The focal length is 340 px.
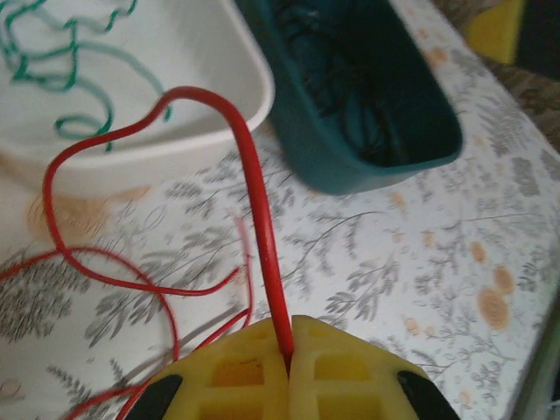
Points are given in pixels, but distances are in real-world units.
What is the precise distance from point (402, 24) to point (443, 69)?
0.580 ft

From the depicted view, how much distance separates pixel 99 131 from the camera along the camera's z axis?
22.4 cm

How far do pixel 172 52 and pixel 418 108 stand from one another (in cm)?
23.0

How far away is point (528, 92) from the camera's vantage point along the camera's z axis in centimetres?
55.6

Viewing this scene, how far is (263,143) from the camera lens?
0.285 m

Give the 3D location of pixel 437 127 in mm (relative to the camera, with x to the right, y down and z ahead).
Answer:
(143, -77, 313)

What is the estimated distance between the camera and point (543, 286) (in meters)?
0.367

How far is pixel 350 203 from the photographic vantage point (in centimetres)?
29.7

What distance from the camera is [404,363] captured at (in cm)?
6.6

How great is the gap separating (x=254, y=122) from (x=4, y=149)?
11.9 centimetres

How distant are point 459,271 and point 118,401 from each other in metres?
0.295

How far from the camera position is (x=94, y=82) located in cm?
23.7

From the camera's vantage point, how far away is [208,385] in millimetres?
62

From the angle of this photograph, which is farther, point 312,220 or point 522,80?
point 522,80

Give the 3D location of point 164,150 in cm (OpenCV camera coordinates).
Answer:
(-5.9, -3.0, 17.1)

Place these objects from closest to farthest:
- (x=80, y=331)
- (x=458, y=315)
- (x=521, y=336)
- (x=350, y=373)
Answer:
(x=350, y=373), (x=80, y=331), (x=458, y=315), (x=521, y=336)

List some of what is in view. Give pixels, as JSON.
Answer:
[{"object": "thin red cable", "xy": [263, 220]}, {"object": "white oblong plastic tray", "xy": [237, 97]}]
